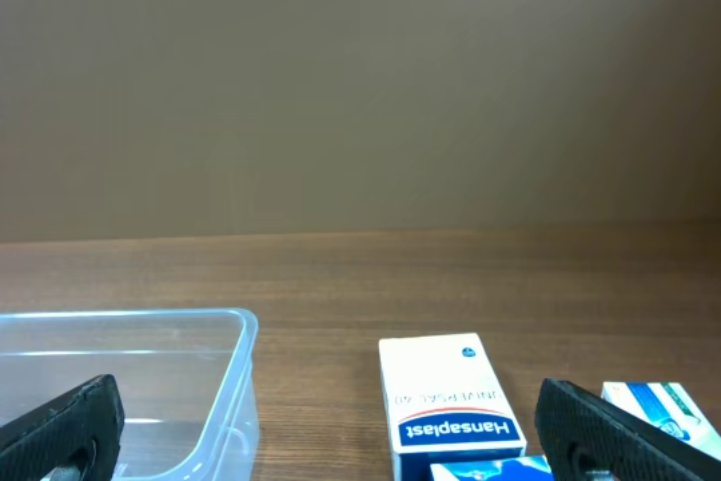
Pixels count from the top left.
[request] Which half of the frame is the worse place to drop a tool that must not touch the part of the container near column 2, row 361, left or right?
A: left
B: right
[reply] A
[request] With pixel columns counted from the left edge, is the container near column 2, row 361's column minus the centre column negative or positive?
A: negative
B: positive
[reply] A
